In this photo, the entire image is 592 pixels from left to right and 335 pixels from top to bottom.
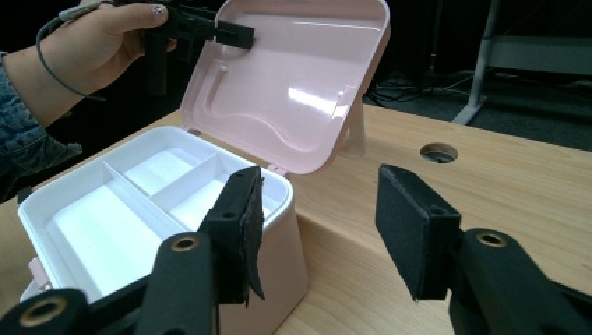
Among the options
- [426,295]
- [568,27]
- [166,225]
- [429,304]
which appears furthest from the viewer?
[568,27]

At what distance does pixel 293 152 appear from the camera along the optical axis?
10.99 inches

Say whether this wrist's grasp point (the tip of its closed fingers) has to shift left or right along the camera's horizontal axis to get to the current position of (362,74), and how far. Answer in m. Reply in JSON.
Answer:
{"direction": "right", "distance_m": 0.046}

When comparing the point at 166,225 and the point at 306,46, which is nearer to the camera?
the point at 166,225

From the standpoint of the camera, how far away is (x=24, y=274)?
1.240 feet

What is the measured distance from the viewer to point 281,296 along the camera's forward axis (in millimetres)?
260

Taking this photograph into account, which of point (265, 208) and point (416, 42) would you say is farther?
point (416, 42)

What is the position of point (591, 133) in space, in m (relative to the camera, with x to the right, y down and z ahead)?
(1.341, -0.154, 1.369)

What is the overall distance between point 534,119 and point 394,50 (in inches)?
36.89

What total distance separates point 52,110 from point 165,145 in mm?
116

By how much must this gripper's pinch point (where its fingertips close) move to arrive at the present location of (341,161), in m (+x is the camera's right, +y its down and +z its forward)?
(0.060, -0.016, 0.344)

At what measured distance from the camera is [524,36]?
1345 millimetres

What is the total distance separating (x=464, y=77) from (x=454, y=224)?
7.282 feet

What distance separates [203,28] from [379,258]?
30.4 cm

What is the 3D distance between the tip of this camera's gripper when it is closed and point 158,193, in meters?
0.19

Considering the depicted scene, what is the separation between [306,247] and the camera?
1.129ft

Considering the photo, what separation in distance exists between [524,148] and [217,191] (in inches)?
16.24

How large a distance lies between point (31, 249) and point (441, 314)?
1.679ft

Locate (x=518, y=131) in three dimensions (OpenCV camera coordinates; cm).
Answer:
(108.4, -17.2, 146.3)

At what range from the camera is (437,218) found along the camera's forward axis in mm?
69

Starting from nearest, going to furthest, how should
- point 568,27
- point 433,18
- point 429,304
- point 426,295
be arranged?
1. point 426,295
2. point 429,304
3. point 568,27
4. point 433,18

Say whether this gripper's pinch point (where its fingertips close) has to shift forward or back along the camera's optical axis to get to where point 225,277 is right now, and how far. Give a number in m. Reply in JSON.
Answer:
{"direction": "back", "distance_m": 0.038}

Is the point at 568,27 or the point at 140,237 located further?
the point at 568,27

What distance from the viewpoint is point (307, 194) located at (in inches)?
16.21

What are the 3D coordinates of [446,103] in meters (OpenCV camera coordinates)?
(0.877, -0.369, 1.760)

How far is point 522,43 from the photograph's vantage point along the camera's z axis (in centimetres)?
136.3

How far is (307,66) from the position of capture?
0.971 ft
